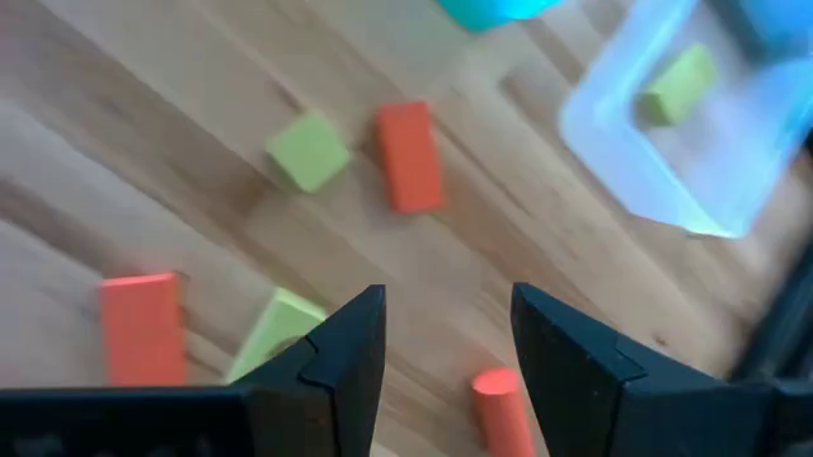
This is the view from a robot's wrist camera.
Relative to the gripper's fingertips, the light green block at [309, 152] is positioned 6 cm to the left, 2 cm up and 11 cm forward.
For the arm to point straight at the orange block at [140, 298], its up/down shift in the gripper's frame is 4 cm down.
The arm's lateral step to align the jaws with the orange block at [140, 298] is 14 cm to the left.
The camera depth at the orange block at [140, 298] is 19 cm.
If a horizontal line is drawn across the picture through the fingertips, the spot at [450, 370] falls below it.
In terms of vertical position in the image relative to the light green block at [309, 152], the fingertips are further down.
